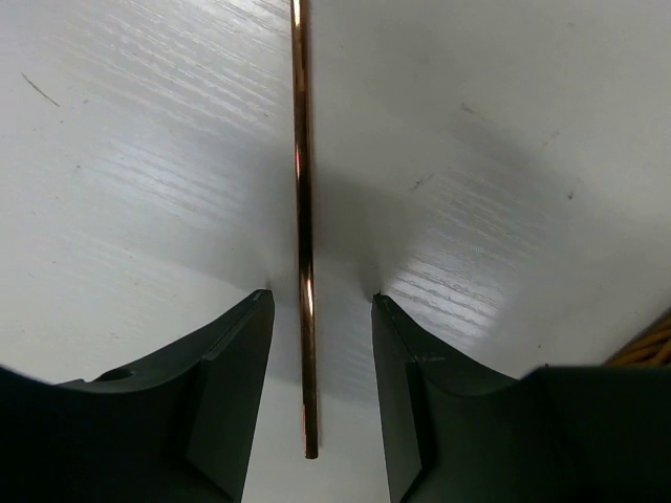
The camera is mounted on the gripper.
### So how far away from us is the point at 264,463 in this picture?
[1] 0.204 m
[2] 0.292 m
[1] 0.204 m

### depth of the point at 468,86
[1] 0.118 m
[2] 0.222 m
[1] 0.118 m

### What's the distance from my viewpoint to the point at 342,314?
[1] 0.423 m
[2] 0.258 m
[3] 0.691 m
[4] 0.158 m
[4] 0.158 m

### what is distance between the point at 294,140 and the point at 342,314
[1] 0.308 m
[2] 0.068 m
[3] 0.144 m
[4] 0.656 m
[2] 0.068 m

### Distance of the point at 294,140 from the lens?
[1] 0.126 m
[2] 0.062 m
[1] 0.126 m

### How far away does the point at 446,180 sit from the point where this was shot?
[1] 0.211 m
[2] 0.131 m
[2] 0.131 m

